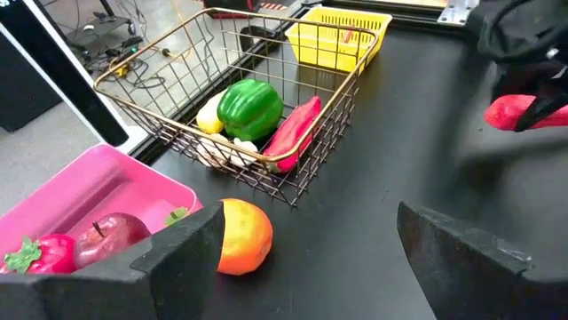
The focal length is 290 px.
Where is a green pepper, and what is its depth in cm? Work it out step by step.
Pixel: (251, 105)
Edge pixels: (224, 125), (277, 93)
Span in the image = √((277 - 224)² + (125 - 93)²) = 62 px
True span ≈ 8.2 cm
Distance from the camera = focal length · true span / span in the image = 290 · 8.2 / 62 = 38.4 cm
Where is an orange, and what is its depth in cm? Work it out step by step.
Pixel: (247, 239)
Edge pixels: (243, 273), (248, 202)
Span in the image = √((248 - 243)² + (273 - 202)²) = 71 px
True span ≈ 6.4 cm
Distance from the camera = focal length · true span / span in the image = 290 · 6.4 / 71 = 26.1 cm
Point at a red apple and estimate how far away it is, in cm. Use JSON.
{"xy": [119, 230], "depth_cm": 26.4}
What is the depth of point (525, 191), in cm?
31.0
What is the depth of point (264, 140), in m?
0.413
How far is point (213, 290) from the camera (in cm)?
29.2
